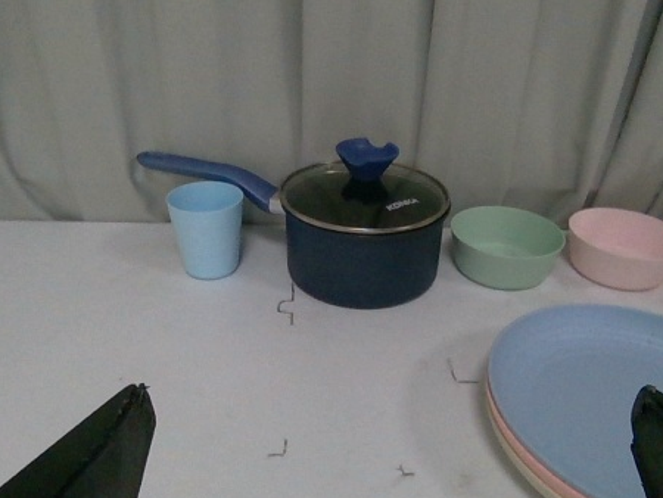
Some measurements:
Under 80 centimeters from my fingertips to the blue plate at <570, 367>? yep
